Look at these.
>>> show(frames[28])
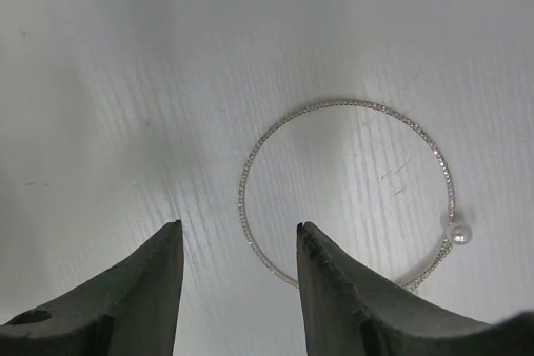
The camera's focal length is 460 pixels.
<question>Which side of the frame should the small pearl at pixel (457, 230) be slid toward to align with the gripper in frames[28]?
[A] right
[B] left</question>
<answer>[B] left</answer>
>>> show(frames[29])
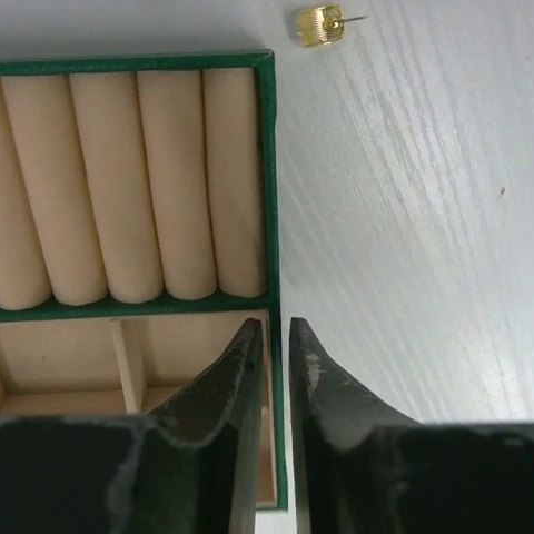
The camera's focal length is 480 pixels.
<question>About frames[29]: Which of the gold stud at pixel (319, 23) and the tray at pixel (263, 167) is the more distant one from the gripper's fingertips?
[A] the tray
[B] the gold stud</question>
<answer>[B] the gold stud</answer>
